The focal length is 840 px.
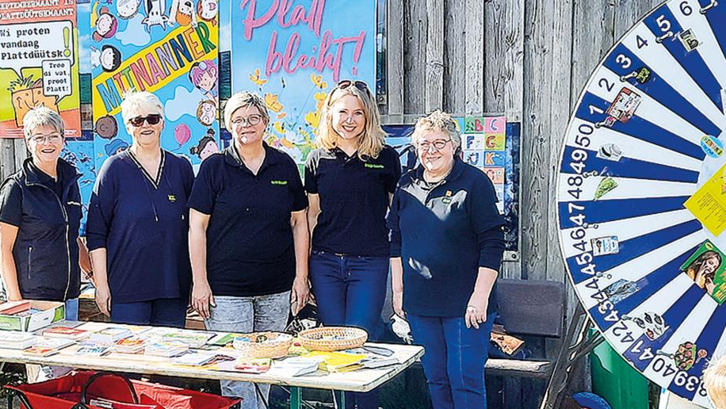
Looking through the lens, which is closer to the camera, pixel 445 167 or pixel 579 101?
pixel 579 101

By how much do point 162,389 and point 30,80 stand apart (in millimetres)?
2797

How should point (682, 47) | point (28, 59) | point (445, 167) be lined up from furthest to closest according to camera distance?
point (28, 59) > point (445, 167) > point (682, 47)

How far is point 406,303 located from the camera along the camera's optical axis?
11.5 ft

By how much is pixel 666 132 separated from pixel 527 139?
1589 mm

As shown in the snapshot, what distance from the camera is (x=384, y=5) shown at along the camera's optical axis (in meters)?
4.53

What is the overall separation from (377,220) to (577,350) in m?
1.08

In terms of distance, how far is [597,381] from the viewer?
13.9 ft

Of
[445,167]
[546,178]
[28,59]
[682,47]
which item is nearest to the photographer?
[682,47]

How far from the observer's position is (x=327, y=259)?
371cm

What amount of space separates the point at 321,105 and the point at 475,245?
5.30 feet

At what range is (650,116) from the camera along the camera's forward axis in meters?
2.85

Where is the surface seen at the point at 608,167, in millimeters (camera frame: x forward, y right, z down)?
(2881, 839, -126)

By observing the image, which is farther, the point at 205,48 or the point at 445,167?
the point at 205,48

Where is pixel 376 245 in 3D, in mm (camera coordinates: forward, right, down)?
(3705, 61, 180)

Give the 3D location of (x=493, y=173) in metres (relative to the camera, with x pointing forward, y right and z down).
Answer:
(4.43, 0.69, -0.16)

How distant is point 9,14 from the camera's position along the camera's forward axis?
5287 millimetres

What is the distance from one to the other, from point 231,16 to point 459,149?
1.86 meters

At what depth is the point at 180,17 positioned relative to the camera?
4914mm

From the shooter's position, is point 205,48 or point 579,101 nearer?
point 579,101

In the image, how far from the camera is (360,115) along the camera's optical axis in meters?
3.66

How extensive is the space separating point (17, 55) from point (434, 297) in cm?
338

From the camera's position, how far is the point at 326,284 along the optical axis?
12.2 ft
